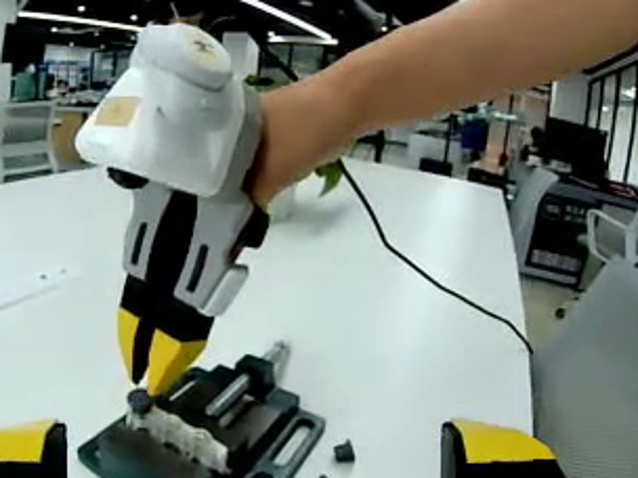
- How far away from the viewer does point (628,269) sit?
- Depth: 41 centimetres.
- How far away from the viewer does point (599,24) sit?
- Depth: 20 centimetres.
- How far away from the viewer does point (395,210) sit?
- Depth: 113 centimetres.
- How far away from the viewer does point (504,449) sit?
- Depth: 9 centimetres.
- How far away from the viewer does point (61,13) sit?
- Depth: 505 centimetres.
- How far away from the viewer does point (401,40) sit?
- Depth: 24 centimetres.
